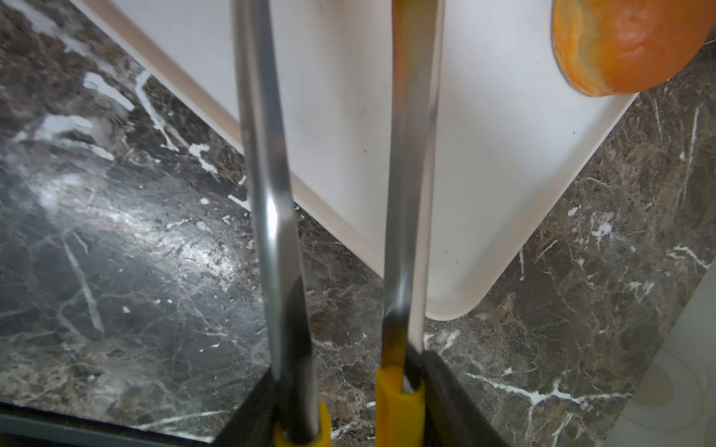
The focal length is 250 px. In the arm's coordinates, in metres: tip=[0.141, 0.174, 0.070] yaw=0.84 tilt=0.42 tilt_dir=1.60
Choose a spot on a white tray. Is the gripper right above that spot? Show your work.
White tray: at (520, 131)
Where the gripper would land: (327, 292)
Error right in the picture: about 0.135 m
Error up in the picture: about 0.095 m
Picture right, in the arm's axes = (cos(yaw), sin(yaw)) = (cos(0.84), sin(0.84)) = (0.667, 0.745)
Picture up, in the arm's axes = (-sin(yaw), cos(yaw)) = (-0.745, 0.667)
Move = error right * picture right + error up * picture up = 0.135 * (0.667, 0.745) + 0.095 * (-0.745, 0.667) = (0.019, 0.164) m
Target = tip + move = (0.141, 0.174) + (0.019, 0.164) = (0.160, 0.338) m
Distance to move = sqrt(0.019^2 + 0.164^2) = 0.165 m
Lined up (within 0.02 m)? 0.165 >= 0.02, so no
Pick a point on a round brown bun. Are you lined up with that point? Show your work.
Round brown bun: at (622, 44)
Where the gripper would land: (327, 292)
Error right in the picture: about 0.169 m
Error up in the picture: about 0.138 m
Picture right, in the arm's axes = (cos(yaw), sin(yaw)) = (cos(0.84), sin(0.84)) = (0.667, 0.745)
Picture up, in the arm's axes = (-sin(yaw), cos(yaw)) = (-0.745, 0.667)
Move = error right * picture right + error up * picture up = 0.169 * (0.667, 0.745) + 0.138 * (-0.745, 0.667) = (0.010, 0.218) m
Target = tip + move = (0.141, 0.174) + (0.010, 0.218) = (0.151, 0.392) m
Distance to move = sqrt(0.010^2 + 0.218^2) = 0.218 m
Lined up (within 0.02 m)? 0.218 >= 0.02, so no
